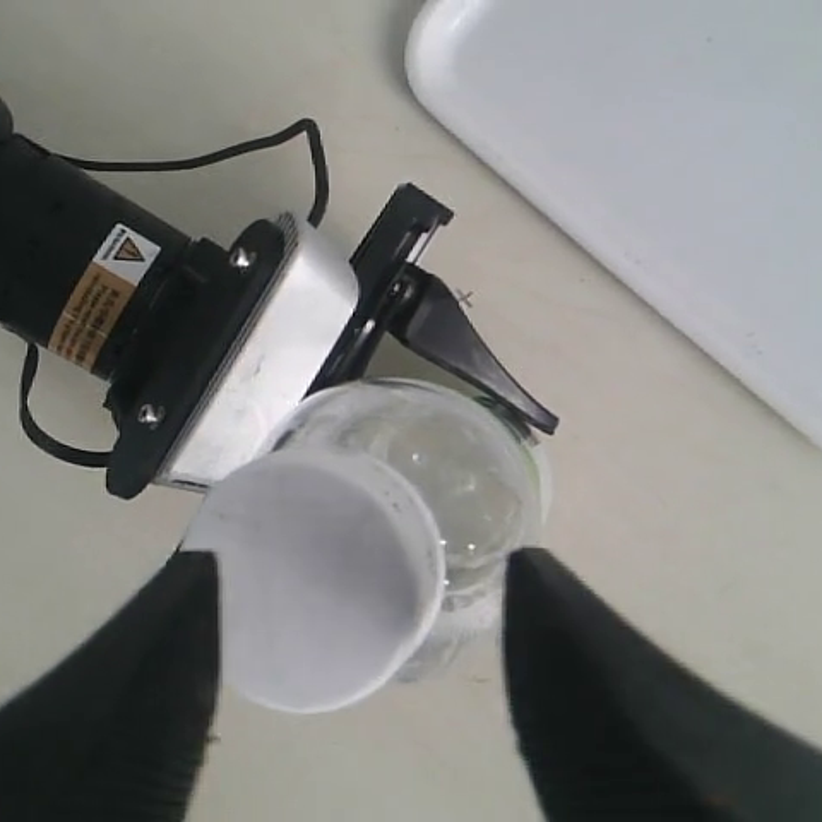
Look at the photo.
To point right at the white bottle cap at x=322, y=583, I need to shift 0.6 cm to the left and 0.2 cm up.
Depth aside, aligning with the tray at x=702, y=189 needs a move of 13.7 cm to the right and 2.7 cm up.
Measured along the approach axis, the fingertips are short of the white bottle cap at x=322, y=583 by 0.5 cm.
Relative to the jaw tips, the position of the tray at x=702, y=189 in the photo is higher.
